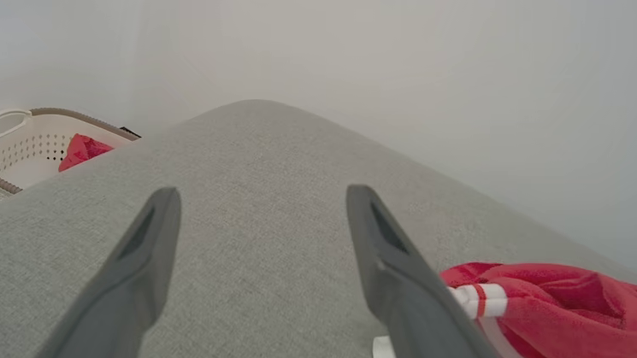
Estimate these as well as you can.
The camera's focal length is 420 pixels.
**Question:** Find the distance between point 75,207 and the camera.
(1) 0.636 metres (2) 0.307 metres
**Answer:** 2

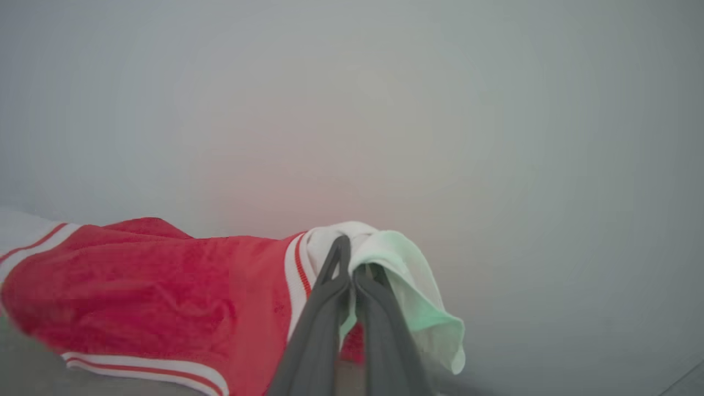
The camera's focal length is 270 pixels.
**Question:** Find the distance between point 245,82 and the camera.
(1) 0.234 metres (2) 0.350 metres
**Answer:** 1

